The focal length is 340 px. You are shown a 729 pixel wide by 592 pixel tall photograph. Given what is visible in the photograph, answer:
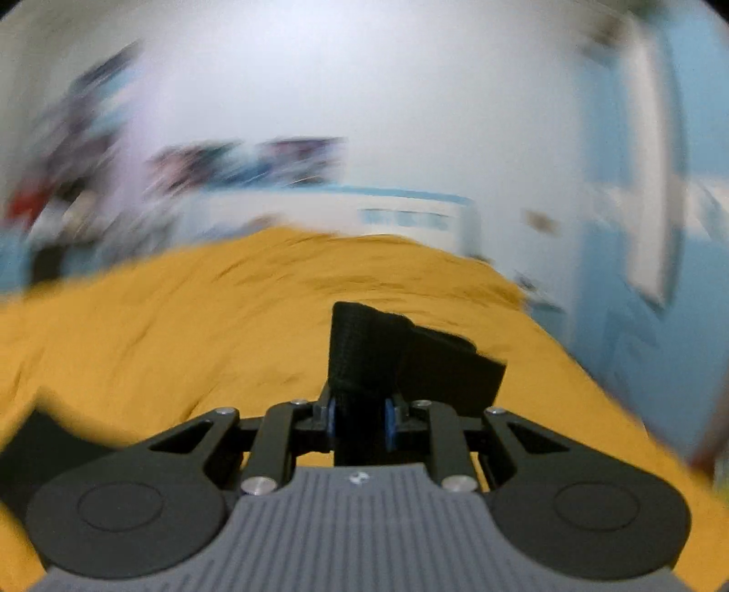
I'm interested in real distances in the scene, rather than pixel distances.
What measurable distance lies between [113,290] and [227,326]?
1.506 ft

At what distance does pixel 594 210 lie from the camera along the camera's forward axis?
1.643 metres

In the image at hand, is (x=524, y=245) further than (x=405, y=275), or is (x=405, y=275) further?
(x=524, y=245)

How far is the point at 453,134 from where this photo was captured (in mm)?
1685

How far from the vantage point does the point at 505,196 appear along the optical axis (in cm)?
173.3

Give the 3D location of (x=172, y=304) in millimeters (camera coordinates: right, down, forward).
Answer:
(-531, -6, 877)

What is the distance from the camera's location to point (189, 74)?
1.693m

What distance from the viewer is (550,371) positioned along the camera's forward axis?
601 mm

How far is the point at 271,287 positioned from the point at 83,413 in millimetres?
810

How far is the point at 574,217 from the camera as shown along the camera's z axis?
5.652 ft

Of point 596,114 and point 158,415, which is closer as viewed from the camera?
point 158,415

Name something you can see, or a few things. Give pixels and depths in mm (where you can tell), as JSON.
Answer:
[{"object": "black pants", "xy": [387, 351]}, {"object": "yellow quilt", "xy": [182, 319], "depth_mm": 775}]

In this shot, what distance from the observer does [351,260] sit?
1308 millimetres

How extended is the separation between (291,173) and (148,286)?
1.122 metres

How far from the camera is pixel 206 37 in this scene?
1.612 metres

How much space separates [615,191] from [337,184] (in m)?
1.537

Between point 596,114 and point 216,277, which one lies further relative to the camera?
point 596,114

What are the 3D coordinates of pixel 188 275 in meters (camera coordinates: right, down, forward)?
(-0.604, -0.109, 1.104)
